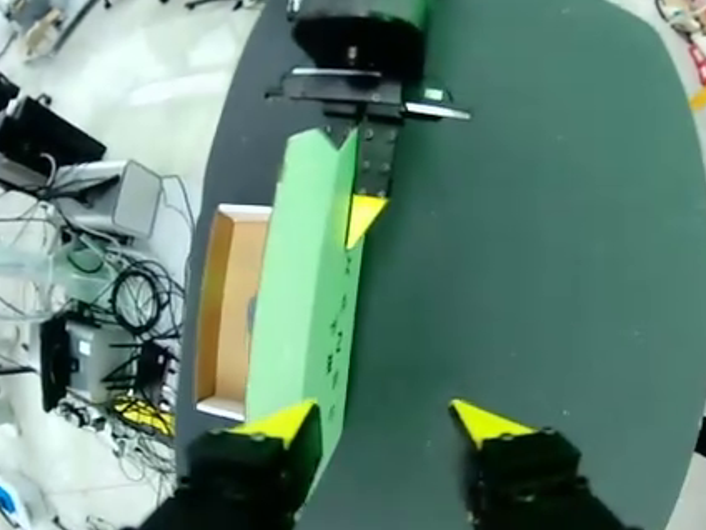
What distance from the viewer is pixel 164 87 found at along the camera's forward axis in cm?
130.4

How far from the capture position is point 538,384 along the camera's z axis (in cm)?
30.8

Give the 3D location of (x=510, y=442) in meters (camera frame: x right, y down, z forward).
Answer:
(0.038, 0.043, 0.071)

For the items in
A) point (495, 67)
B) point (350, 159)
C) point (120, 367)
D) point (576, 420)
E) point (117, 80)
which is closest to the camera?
point (350, 159)

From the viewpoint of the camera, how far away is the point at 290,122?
1.218ft

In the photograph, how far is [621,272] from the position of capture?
1.028 ft

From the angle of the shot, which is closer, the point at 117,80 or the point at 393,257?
the point at 393,257

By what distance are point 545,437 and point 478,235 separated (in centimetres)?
28.5

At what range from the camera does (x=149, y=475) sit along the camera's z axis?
1.090 meters

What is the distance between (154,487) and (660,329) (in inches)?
66.90

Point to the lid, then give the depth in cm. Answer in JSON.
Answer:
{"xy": [315, 275], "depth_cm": 17.0}

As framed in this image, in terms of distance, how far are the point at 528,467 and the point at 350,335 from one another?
9.75 inches

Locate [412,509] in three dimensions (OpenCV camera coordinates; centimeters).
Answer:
(5.8, 25.9, 30.1)

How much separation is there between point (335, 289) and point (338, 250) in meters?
0.025

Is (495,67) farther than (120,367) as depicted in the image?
No

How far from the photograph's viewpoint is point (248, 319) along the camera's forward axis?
0.343 metres

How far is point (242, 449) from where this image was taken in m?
0.076

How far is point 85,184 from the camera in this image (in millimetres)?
874
